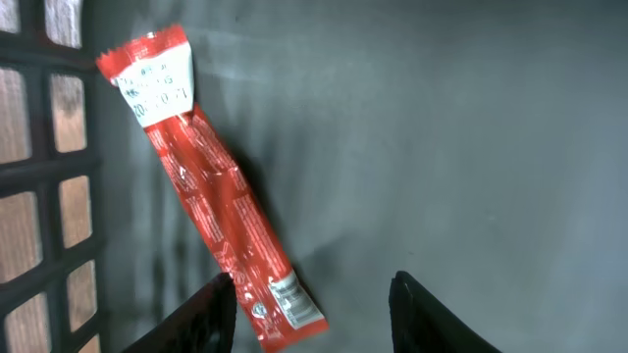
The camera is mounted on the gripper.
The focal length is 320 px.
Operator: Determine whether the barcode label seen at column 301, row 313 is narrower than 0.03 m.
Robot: yes
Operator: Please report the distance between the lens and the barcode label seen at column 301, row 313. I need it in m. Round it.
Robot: approx. 0.15 m
